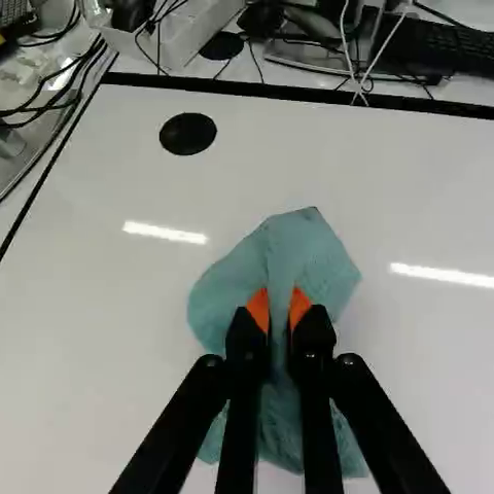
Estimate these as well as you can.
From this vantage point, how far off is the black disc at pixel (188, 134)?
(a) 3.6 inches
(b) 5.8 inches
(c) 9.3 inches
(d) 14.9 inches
(d) 14.9 inches
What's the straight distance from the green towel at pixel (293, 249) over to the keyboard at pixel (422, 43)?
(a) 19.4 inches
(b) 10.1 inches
(a) 19.4 inches
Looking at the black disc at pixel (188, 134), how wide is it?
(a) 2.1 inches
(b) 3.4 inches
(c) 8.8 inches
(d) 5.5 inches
(b) 3.4 inches
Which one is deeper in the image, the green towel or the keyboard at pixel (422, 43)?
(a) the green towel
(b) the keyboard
(b) the keyboard
